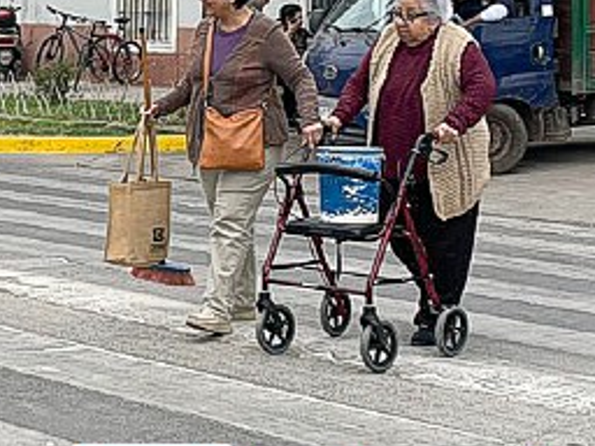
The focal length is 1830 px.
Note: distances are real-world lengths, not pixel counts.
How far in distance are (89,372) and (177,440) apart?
3.99 feet

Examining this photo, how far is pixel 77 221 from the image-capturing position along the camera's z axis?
44.2ft

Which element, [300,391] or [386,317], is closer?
[300,391]

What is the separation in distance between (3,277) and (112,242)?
133cm

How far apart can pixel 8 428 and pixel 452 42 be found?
2965 mm

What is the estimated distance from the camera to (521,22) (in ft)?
57.5

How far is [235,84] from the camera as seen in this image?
8758mm

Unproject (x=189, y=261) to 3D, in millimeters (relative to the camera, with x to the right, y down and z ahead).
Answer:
(-678, 241, 11512)

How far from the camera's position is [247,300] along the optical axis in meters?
9.14

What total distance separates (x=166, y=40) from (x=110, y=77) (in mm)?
1096

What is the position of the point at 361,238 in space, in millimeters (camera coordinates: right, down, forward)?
(286, 67, 8335)

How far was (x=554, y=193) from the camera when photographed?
647 inches

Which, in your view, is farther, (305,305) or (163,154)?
(163,154)

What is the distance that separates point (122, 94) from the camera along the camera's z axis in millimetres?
27281

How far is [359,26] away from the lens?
18.0 meters

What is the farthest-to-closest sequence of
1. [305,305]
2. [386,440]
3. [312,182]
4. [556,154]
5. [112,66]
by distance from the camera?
[112,66] > [556,154] > [312,182] > [305,305] > [386,440]

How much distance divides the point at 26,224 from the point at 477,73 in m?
5.44

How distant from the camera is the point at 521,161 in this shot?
60.7 feet

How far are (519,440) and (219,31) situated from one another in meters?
2.80

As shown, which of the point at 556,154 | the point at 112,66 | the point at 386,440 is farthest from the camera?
the point at 112,66

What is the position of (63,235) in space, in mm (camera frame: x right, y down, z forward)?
(-1608, 91, 12563)

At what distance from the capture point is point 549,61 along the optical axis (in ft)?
58.1

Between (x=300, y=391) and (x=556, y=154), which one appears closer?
(x=300, y=391)
